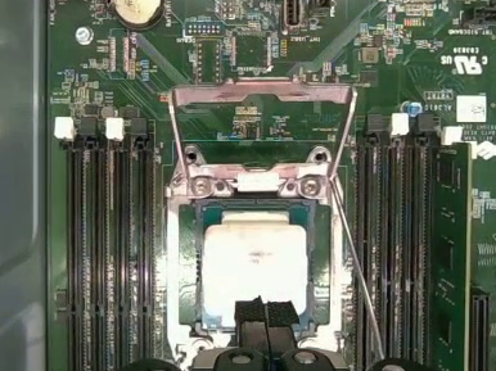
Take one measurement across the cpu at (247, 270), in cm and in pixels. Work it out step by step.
True size ≈ 4.6 cm
Opposite edges: (201, 270), (309, 270)
Size in the image = 309 − 201 = 108 px
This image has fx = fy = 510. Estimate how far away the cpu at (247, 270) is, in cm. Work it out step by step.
Depth = focal length × true size / size in the image = 510 × 4.6 / 108 = 21.7 cm
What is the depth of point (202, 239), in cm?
21.9
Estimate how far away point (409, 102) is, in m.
0.224
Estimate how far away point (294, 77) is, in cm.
22.2
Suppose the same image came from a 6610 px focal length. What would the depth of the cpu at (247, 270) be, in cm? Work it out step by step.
Depth = focal length × true size / size in the image = 6610 × 4.6 / 108 = 281.5 cm
